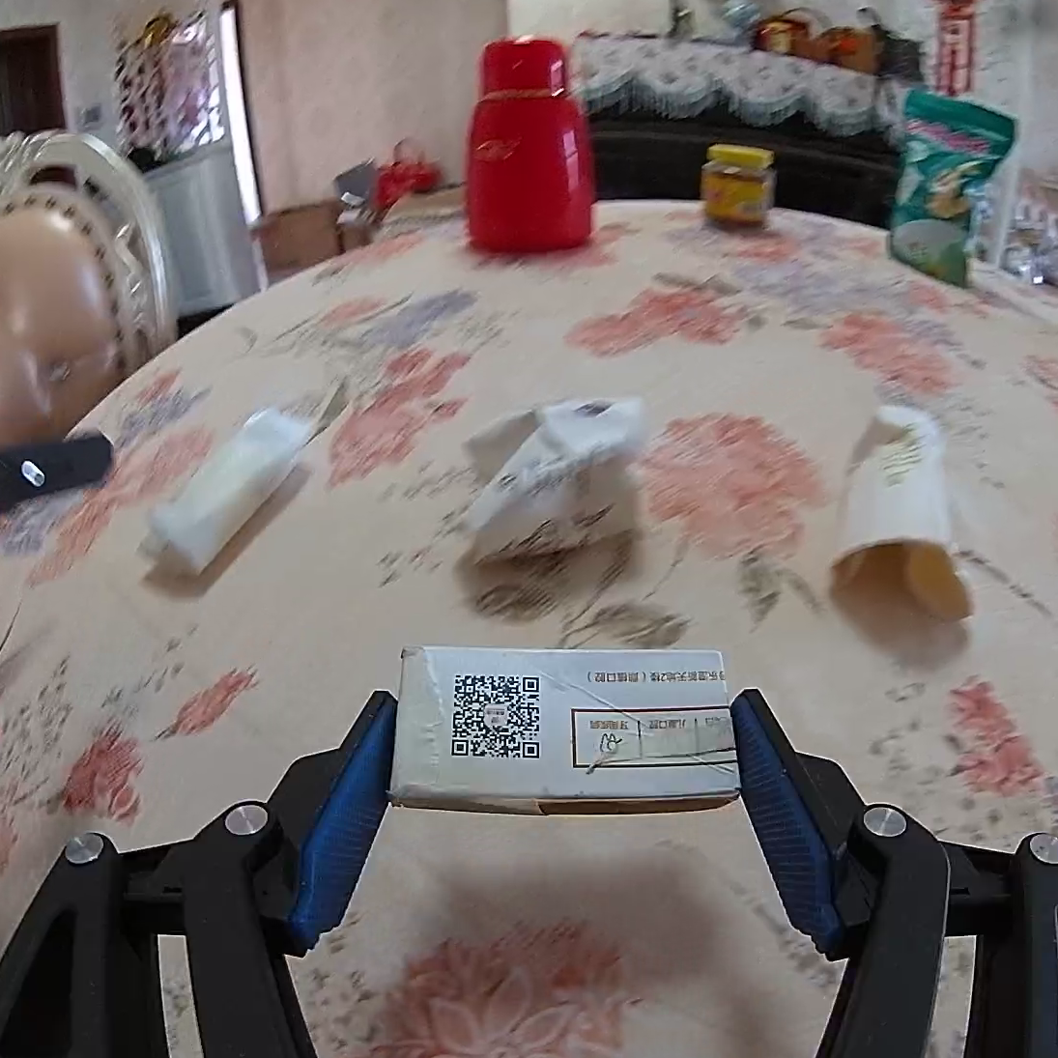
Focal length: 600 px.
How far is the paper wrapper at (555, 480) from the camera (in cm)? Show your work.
True size ≈ 5.4 cm
Edges: (549, 404), (562, 549)
Apparent size = sqrt((562 - 549)^2 + (549 - 404)^2) = 146 px
Distance = focal length * true size / apparent size = 600 * 5.4 / 146 = 22.2 cm
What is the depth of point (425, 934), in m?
0.129
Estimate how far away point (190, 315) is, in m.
2.618
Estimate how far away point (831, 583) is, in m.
0.220
